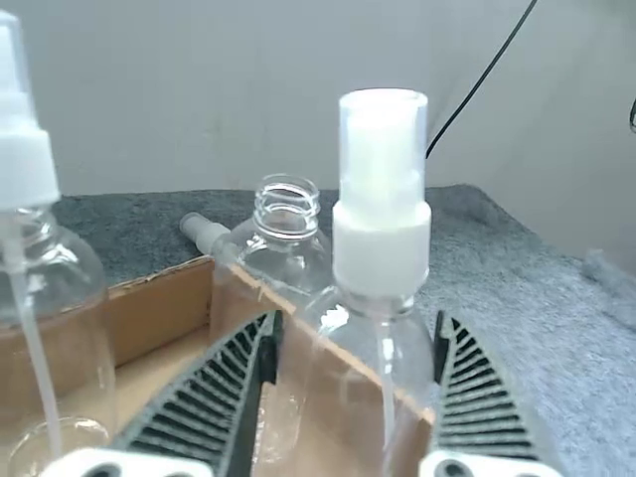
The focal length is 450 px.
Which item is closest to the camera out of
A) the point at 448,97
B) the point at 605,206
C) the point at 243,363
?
the point at 243,363

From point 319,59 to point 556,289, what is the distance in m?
0.248

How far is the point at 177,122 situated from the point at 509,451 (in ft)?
1.023

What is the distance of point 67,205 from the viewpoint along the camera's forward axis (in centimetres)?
31.1

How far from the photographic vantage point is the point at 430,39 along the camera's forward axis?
378 mm

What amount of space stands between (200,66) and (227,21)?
0.115 ft

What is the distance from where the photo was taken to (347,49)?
1.157 feet

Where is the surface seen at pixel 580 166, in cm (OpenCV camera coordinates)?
(31.1, -9.0, 55.7)

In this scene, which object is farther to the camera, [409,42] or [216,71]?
[409,42]

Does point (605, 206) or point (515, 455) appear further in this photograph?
point (605, 206)

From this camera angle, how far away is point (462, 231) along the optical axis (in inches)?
15.14

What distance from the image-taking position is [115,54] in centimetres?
28.9

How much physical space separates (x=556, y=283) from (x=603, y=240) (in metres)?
0.413

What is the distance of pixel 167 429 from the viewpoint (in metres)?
0.082

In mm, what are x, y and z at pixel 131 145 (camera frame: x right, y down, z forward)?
(-142, -67, 322)

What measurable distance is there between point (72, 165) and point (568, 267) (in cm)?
38.2

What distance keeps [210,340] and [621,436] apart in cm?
20.9

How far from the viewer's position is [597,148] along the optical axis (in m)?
0.552

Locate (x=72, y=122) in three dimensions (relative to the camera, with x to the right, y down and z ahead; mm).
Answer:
(-171, -77, 299)

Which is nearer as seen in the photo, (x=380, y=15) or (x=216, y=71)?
(x=216, y=71)

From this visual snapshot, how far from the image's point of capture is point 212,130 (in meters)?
0.342

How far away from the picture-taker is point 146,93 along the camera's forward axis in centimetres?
30.9

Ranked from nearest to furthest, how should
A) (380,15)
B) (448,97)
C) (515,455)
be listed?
(515,455)
(380,15)
(448,97)
